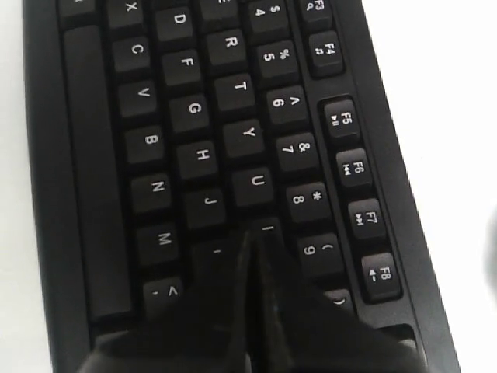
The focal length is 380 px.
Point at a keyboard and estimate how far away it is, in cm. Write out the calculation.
Pixel: (179, 116)
Endpoints: (33, 186), (408, 186)
Span in pixels = 408 − 33 = 375 px
True span ≈ 14.6 cm
Distance from the camera = focal length × true span / span in pixels = 380 × 14.6 / 375 = 14.8 cm
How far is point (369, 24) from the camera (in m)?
0.172
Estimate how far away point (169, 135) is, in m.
0.150
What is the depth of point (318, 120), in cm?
14.9
